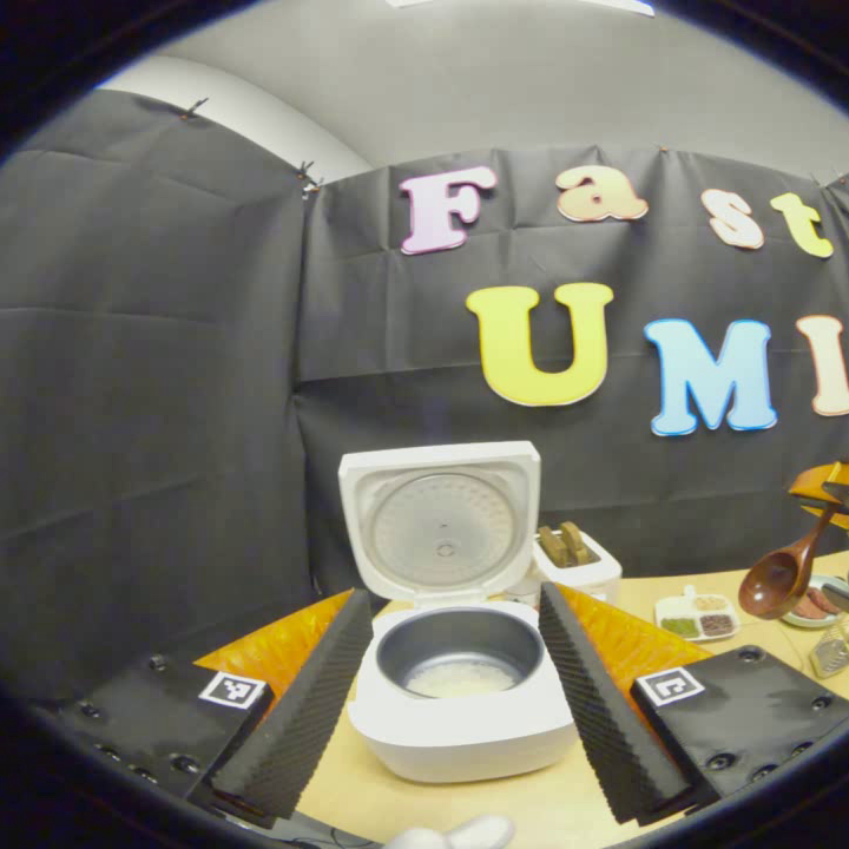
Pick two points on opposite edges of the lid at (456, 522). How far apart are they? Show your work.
Real size ≈ 26.0 cm
Edges: (348, 532), (536, 516)
Apparent size = sqrt((536 - 348)^2 + (532 - 516)^2) = 189 px
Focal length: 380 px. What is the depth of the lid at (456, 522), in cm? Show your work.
Distance = focal length * real size / apparent size = 380 * 26.0 / 189 = 52.3 cm
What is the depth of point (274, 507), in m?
0.938
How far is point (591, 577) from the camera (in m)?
0.555
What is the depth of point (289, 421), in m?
1.040
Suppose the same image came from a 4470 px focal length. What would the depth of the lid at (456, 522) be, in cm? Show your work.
Distance = focal length * real size / apparent size = 4470 * 26.0 / 189 = 614.9 cm
